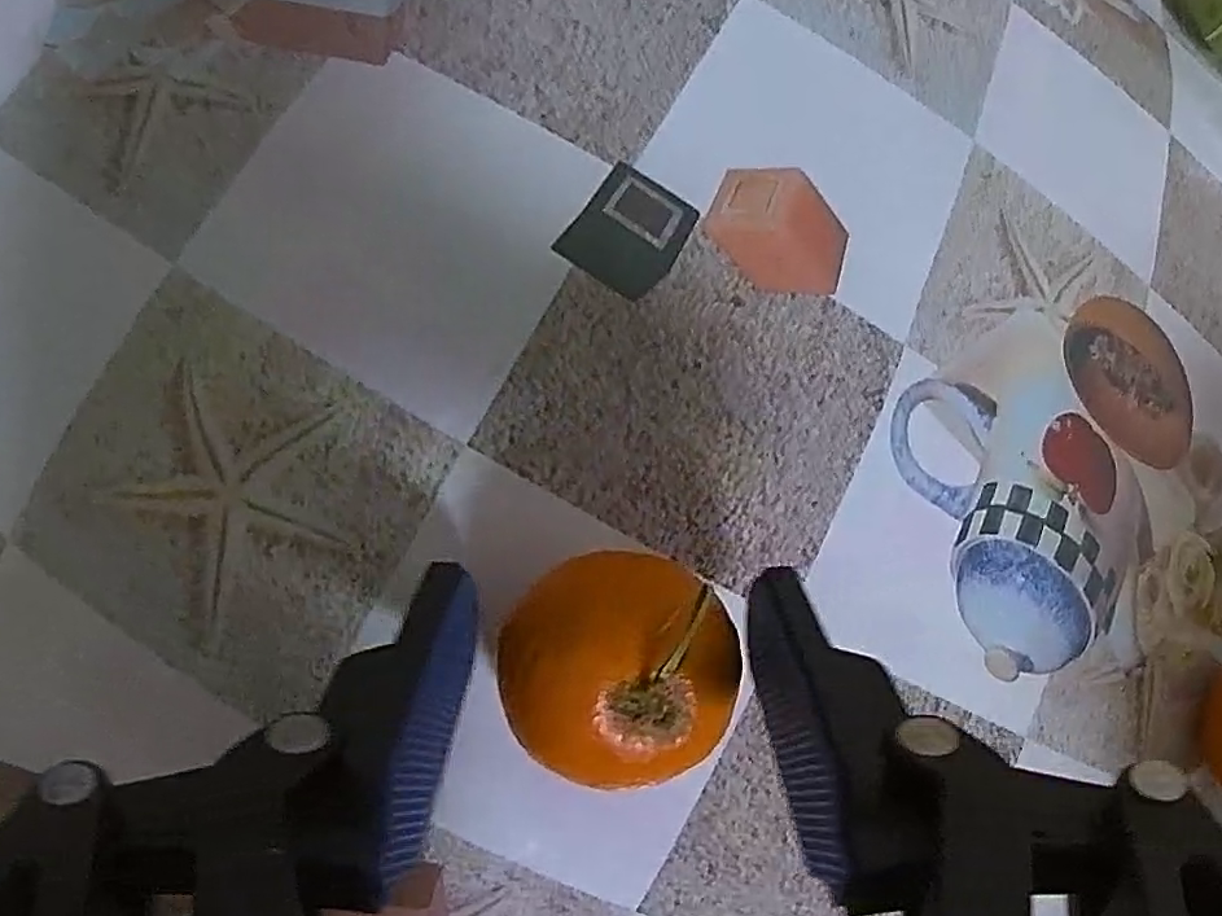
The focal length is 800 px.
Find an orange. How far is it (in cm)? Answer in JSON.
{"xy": [614, 658], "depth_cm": 10.1}
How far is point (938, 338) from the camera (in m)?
0.16
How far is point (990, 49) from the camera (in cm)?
18.6
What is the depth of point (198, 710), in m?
0.11
